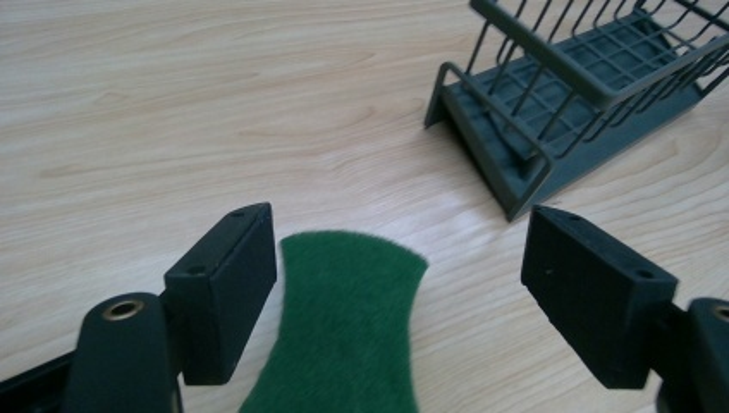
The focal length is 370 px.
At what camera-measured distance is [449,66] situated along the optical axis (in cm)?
25.1

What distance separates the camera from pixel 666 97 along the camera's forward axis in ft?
0.96

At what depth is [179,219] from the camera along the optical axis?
218 millimetres

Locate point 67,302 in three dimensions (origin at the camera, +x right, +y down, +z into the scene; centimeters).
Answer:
(-15.0, 4.8, 18.7)

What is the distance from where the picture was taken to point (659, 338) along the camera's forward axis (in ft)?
0.22

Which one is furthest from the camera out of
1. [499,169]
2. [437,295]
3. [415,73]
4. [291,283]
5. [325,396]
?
[415,73]

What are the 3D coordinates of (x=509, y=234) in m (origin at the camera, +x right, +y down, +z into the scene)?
(0.092, 0.018, 0.237)

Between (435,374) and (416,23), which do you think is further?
(416,23)

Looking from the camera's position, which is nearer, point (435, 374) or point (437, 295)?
point (435, 374)

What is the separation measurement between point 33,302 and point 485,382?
0.23 meters

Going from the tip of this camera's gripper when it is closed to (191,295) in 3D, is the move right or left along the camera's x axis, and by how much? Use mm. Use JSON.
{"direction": "left", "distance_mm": 41}

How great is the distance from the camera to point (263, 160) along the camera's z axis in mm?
247

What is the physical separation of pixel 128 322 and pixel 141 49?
0.30 meters

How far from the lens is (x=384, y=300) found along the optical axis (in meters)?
0.17

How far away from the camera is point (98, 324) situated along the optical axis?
0.196 ft

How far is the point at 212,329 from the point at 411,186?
0.19 m

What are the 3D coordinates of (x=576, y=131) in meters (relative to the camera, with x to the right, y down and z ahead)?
(0.138, -0.049, 0.241)

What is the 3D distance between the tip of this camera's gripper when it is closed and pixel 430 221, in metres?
0.13

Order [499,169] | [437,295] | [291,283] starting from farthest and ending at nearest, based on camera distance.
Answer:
[499,169] → [437,295] → [291,283]

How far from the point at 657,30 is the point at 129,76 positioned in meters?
0.42

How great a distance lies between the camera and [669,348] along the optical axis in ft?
0.21

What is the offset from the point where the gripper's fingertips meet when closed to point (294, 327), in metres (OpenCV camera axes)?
(-0.041, 0.046, 0.052)

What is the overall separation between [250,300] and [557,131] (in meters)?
0.23

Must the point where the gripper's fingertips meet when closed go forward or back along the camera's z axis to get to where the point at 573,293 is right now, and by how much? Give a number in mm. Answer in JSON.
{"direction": "back", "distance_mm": 32}

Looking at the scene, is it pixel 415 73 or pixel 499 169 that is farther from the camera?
pixel 415 73

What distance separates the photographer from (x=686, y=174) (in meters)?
0.28

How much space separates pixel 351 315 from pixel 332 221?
7.3 cm
